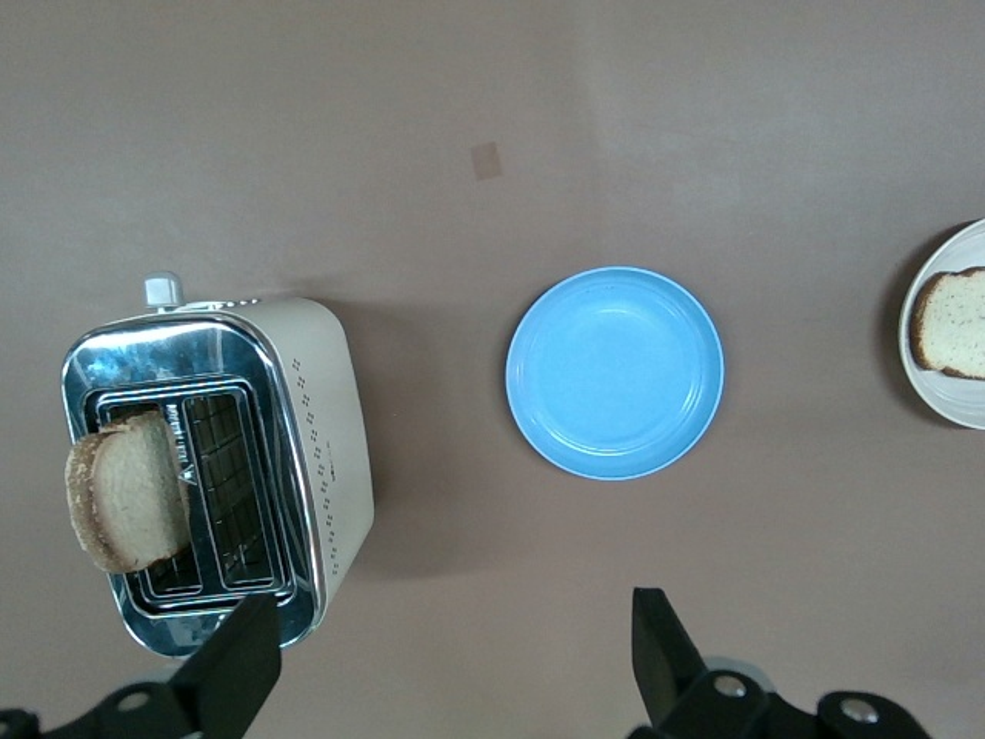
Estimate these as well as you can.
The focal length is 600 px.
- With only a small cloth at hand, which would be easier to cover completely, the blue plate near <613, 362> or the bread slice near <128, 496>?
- the bread slice
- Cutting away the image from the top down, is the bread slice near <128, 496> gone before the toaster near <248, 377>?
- no
